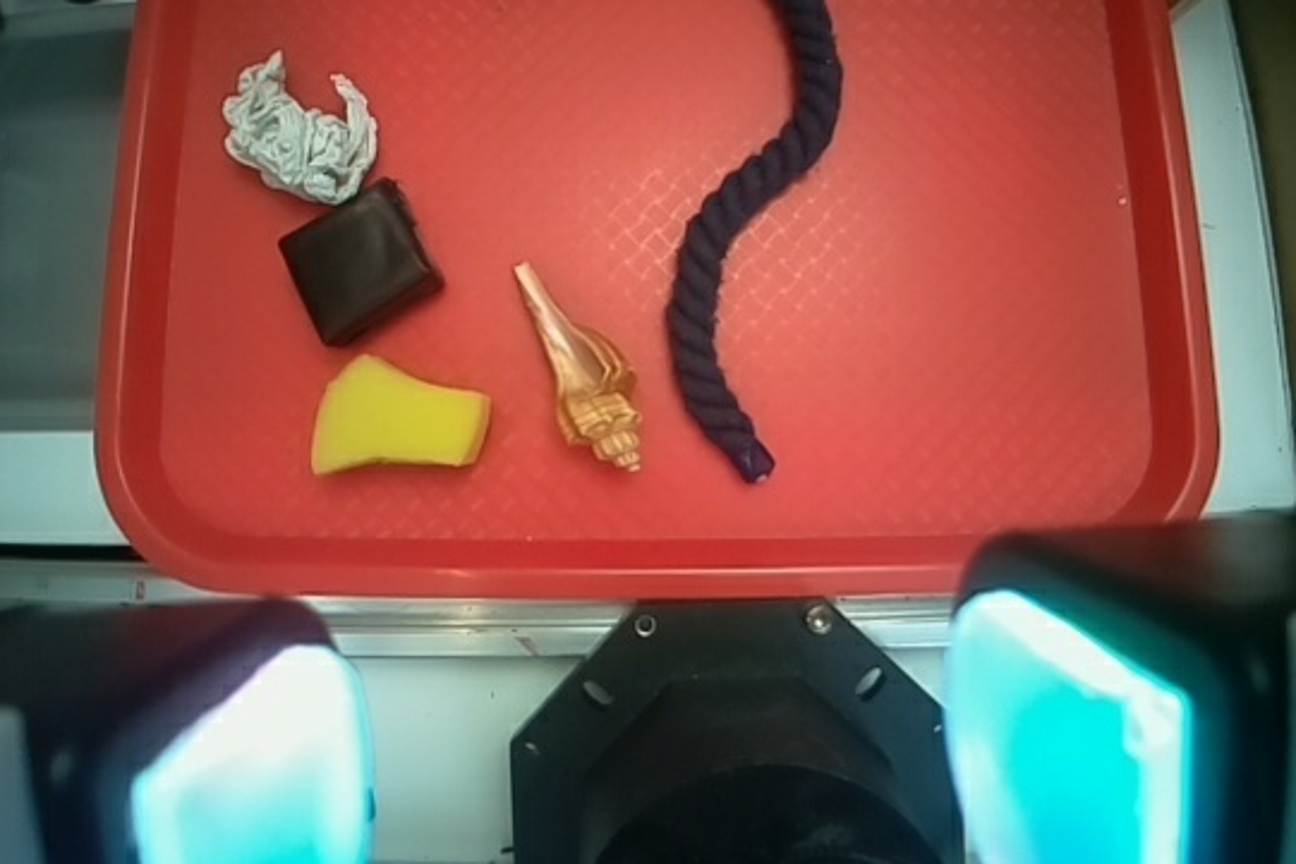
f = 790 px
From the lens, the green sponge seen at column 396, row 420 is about 10.2 inches away.
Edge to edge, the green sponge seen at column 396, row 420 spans 1.2 inches.
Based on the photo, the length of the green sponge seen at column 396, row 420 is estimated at 2.3 inches.
